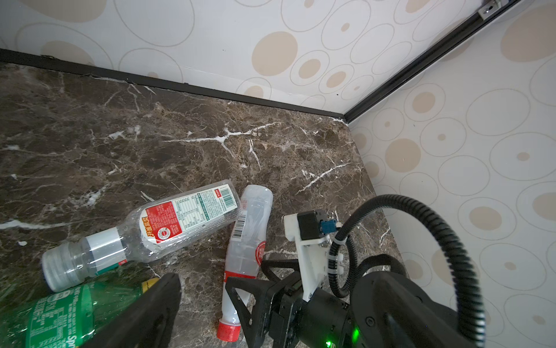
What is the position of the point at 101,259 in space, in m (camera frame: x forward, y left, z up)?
(0.202, 0.182, -0.083)

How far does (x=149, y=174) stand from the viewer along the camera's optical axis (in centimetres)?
29.5

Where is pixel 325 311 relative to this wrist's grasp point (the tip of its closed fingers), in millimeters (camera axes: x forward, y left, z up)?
(113, -54, -88)

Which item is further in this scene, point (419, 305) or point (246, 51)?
point (246, 51)

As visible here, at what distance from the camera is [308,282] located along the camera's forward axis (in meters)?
0.219

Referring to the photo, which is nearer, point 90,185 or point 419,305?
point 419,305

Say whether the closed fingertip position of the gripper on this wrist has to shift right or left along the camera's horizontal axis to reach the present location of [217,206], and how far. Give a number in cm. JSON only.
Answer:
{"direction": "left", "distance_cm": 8.1}

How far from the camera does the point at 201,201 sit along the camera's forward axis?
0.864ft

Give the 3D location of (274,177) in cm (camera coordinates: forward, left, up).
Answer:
(42.8, 0.3, -0.8)

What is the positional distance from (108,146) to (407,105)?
30.13 inches

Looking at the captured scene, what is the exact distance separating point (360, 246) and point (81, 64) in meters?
0.659

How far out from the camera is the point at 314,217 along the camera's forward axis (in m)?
0.226

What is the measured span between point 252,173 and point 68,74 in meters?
0.309

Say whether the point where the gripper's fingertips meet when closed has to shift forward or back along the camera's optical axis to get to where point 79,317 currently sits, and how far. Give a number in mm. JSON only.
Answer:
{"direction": "forward", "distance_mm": 74}

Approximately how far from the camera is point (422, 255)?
61.9cm

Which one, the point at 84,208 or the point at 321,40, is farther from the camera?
the point at 321,40

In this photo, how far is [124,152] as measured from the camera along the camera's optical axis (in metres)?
0.286

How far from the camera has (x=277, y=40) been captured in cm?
39.8

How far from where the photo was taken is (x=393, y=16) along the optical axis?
0.424 m

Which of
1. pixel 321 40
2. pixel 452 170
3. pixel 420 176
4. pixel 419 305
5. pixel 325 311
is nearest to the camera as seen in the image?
pixel 419 305

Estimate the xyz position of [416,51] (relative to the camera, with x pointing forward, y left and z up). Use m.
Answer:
(0.549, -0.399, 0.323)

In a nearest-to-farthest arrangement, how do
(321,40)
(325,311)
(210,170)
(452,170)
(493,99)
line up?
(325,311)
(210,170)
(321,40)
(493,99)
(452,170)

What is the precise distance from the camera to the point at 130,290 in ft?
0.689

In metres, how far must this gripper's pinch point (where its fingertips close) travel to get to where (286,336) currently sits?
0.148

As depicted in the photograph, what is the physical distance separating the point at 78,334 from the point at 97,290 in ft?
0.109

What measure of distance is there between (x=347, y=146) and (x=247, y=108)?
0.365m

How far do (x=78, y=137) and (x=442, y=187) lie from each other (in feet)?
2.687
